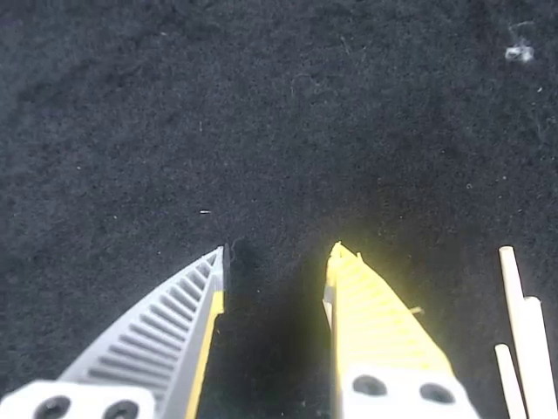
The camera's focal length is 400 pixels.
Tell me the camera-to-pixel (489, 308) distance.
~14.8 centimetres
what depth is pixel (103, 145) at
~12.0 centimetres
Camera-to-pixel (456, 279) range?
~14.4 centimetres
